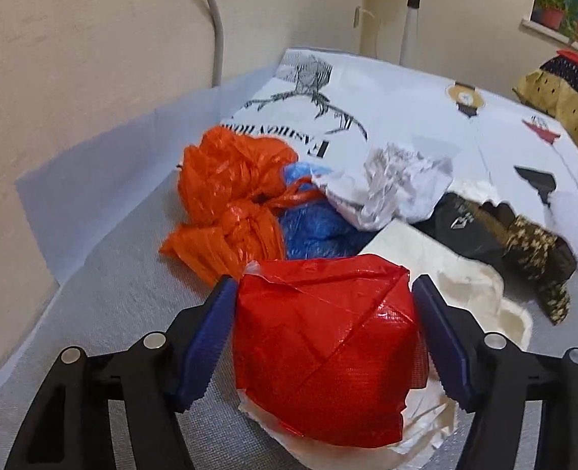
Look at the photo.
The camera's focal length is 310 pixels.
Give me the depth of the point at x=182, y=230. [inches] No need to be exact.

7 in

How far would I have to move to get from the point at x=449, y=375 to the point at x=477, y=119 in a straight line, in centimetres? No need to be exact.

39 cm

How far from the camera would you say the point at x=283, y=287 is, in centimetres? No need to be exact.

11 cm

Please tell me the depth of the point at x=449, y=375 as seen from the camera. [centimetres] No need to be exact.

7 cm

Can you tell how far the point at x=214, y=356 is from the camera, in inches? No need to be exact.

4 in

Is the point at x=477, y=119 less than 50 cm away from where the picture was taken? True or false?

True

